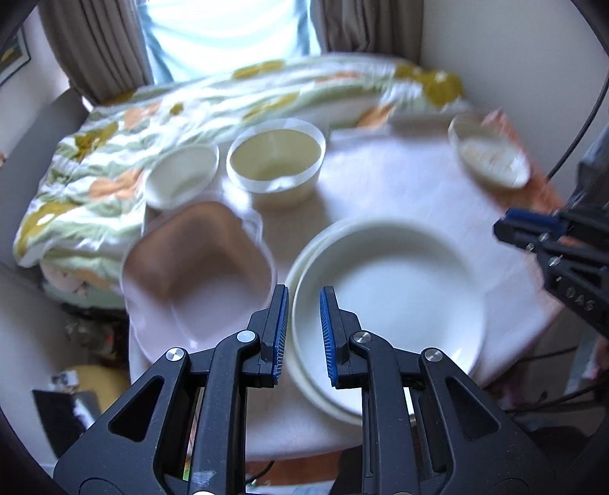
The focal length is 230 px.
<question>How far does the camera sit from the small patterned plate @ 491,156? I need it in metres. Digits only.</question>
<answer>0.315</answer>
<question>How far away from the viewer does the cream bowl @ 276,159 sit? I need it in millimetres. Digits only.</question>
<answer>297</answer>
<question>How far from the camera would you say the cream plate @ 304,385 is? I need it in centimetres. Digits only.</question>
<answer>16.5</answer>
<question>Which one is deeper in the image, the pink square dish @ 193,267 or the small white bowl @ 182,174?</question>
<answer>small white bowl</answer>
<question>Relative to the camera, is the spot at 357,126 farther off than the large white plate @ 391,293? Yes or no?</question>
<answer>yes</answer>
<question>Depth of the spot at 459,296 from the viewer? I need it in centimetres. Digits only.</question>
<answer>19.8</answer>
